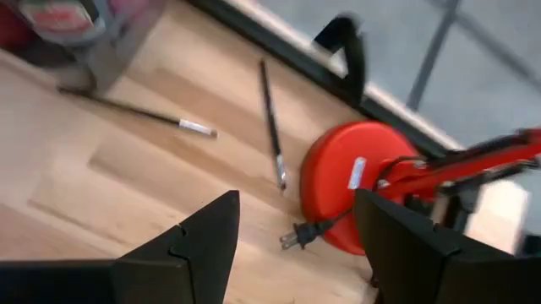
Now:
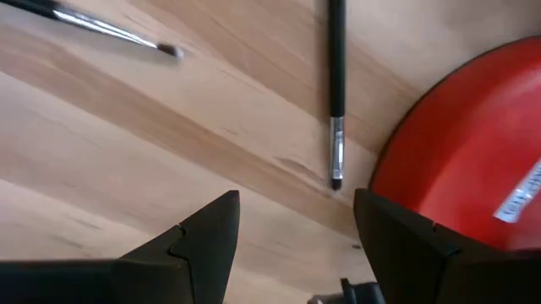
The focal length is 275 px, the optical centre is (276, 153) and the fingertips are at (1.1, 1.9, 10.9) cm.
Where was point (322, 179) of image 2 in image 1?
[277, 185]
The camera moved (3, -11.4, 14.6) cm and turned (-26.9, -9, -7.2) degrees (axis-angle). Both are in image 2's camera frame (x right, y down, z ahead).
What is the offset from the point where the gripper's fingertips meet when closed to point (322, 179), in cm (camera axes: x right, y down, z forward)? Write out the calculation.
Same point in image 1: (277, 185)
Lens distortion: small
With the camera's turn undone = (277, 185) rotated by (26.9, 9, 7.2) degrees = (327, 54)
Disparity in y = 54 − 179 = -125 px
Pixels from centre = 54 − 153 = -99 px
Depth = (focal length × move down − pixels from centre × move ahead) ÷ disparity = (275 × (-11.4) − (-99) × 14.6) ÷ (-125) = (-3135 − (-1445.4)) ÷ (-125) = -1689.6 ÷ (-125) = 13.5 cm
Right of the camera = (x − centre x) × depth ÷ focal length = (322 − 276) × 13.5 ÷ 275 = 2.3 cm
Down from the camera = (y − centre y) × depth ÷ focal length = (179 − 153) × 13.5 ÷ 275 = 1.3 cm
Offset = (right, down, depth) − fingertips = (2.3, 1.3, 13.5) − (1.1, 1.9, 10.9) = (1.2, -0.6, 2.6) cm
Is that point where the fingertips would close? no
